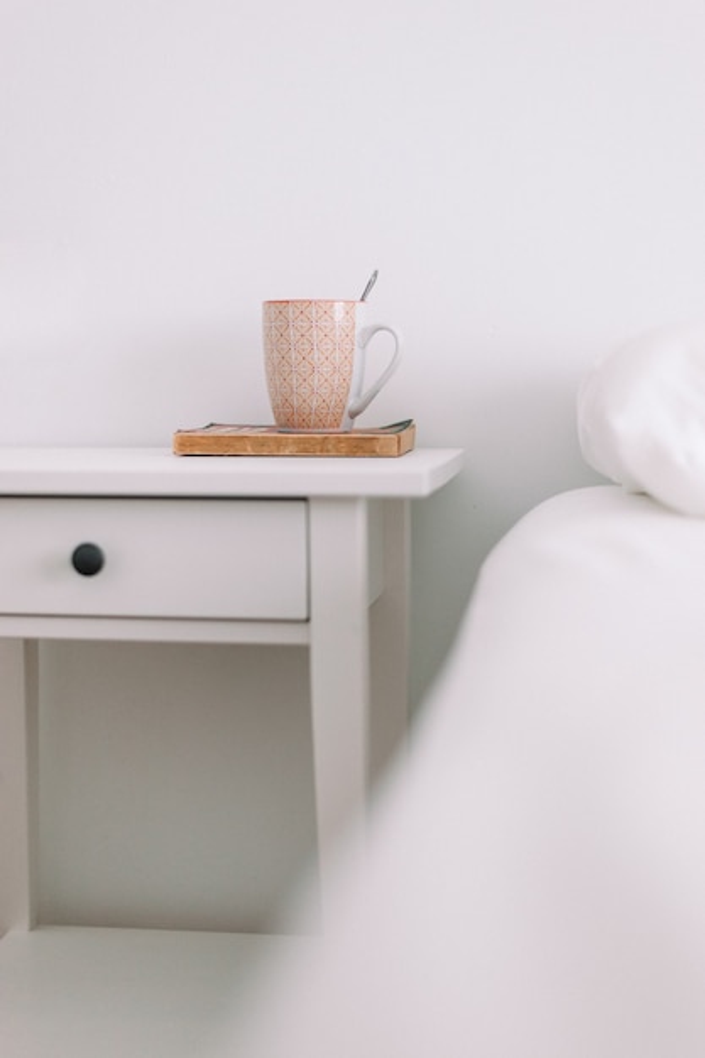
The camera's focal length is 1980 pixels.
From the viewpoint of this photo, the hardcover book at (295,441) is 5.2ft away.
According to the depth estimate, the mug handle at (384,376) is 5.5ft from the camera.
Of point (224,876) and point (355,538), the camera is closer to point (355,538).
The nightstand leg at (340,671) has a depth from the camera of 4.9ft.
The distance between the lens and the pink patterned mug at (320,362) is 5.4ft.
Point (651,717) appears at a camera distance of 3.4ft.
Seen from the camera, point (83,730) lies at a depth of 6.2ft.
